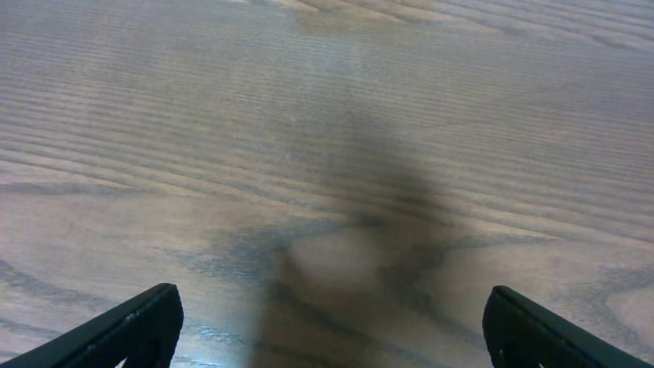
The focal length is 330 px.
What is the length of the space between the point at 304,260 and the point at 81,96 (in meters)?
0.198

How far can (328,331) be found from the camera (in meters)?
0.177

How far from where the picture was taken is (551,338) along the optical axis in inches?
2.63

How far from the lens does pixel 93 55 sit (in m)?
0.249

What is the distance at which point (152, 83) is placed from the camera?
0.241 meters

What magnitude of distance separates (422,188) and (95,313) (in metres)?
0.201

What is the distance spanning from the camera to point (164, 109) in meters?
0.231

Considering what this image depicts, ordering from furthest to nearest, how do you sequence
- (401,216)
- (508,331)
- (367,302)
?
1. (401,216)
2. (367,302)
3. (508,331)

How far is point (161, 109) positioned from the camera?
23.1cm

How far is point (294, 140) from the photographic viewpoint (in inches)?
8.89

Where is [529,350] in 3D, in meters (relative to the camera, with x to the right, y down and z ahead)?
(0.045, 0.037, 0.074)

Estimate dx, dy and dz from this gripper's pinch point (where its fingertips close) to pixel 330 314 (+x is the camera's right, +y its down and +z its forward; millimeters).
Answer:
(1, 37, 85)

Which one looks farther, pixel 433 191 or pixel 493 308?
pixel 433 191

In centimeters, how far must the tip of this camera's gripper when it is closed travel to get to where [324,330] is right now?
9.3

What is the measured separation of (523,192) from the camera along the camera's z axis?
0.217 metres

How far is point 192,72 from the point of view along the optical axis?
247mm

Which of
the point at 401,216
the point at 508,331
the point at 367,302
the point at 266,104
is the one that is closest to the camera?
the point at 508,331

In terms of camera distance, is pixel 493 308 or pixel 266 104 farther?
pixel 266 104

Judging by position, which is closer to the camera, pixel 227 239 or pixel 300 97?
pixel 227 239

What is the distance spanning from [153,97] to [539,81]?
29.2 cm

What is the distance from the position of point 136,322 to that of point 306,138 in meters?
0.166

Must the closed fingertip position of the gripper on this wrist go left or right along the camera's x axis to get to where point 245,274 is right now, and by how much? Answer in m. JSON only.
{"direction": "left", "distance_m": 0.047}

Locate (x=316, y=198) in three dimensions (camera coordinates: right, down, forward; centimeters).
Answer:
(-0.9, 0.9, 20.9)

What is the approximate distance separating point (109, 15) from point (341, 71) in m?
0.196

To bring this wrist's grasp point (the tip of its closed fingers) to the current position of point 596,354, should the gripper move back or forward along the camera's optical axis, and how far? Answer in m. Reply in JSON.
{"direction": "back", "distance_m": 0.037}

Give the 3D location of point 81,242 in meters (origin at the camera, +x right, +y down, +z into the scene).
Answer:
(-0.144, 0.034, 0.190)

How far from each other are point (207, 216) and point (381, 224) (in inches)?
4.16
